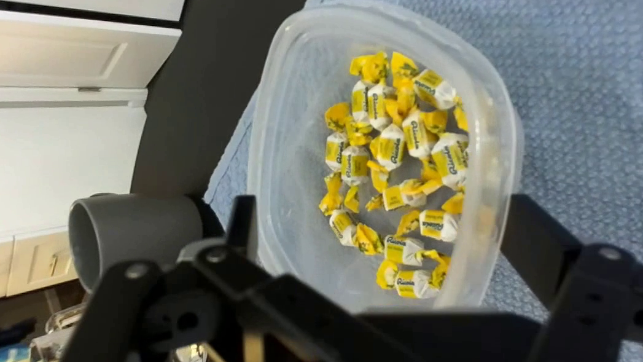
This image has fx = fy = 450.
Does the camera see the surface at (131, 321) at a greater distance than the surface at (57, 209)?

No.

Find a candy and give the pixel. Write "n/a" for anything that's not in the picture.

(391, 147)

